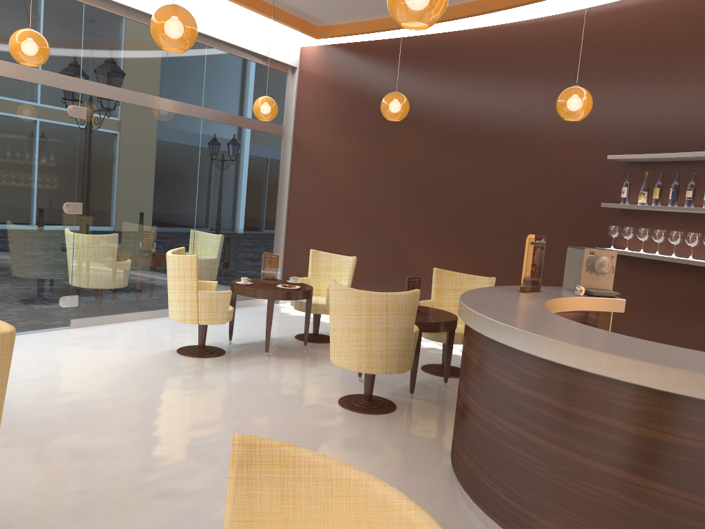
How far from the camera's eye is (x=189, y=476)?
347 cm

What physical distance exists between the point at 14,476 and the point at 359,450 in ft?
6.62

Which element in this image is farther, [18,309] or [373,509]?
[18,309]

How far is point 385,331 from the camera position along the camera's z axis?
4568 millimetres

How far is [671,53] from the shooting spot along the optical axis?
545 cm

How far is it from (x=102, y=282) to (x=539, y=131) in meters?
5.11

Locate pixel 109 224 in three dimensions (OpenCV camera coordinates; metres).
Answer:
(-2.72, -0.45, 6.82)

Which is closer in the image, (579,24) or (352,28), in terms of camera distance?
(579,24)

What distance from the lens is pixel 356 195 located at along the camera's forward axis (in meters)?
8.40

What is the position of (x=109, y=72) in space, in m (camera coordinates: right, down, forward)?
(-2.62, -2.07, 6.59)

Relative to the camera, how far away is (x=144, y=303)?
289 inches

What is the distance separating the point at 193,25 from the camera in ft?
12.8

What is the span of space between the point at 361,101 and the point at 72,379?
5.18 m

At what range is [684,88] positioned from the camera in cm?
532

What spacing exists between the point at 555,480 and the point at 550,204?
4.27 metres

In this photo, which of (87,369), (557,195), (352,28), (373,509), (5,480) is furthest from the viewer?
(352,28)

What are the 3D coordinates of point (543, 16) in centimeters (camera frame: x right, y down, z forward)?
(213, -277, 682)

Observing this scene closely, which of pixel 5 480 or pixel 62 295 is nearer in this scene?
pixel 5 480

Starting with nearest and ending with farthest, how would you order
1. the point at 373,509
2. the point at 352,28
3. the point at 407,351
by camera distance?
1. the point at 373,509
2. the point at 407,351
3. the point at 352,28

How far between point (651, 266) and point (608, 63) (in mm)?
2049

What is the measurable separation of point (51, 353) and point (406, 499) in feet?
17.0

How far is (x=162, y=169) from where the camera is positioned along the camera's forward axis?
7.30m

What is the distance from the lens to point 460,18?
711cm
